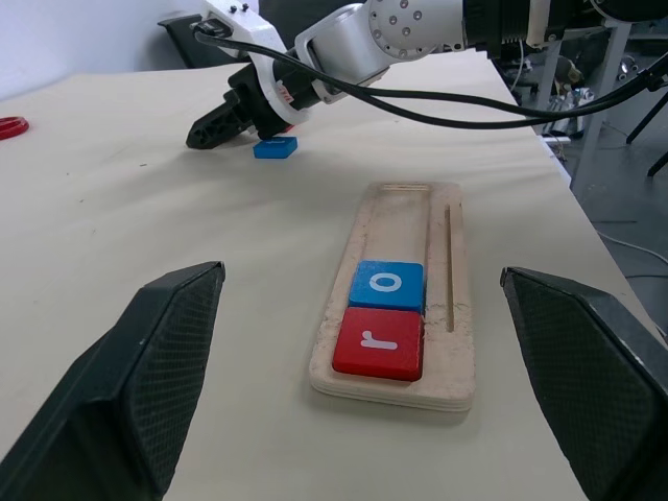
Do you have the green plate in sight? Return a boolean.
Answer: False
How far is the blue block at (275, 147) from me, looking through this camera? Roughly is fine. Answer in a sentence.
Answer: In this image, the depth of the blue block at (275, 147) is roughly 0.33 m.
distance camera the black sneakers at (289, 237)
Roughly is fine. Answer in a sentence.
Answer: This photo doesn't show any black sneakers.
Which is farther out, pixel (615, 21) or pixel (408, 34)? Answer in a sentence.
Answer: Between pixel (615, 21) and pixel (408, 34), the greater distance from the camera belongs to pixel (408, 34).
